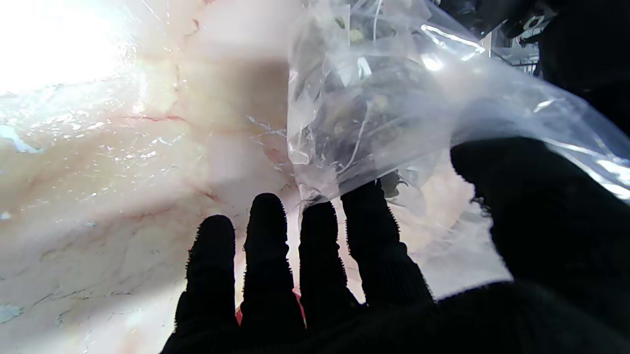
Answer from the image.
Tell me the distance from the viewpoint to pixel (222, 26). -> 22.1cm.
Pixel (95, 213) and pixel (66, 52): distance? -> 9.8cm.
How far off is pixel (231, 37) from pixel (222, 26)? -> 1.0cm.
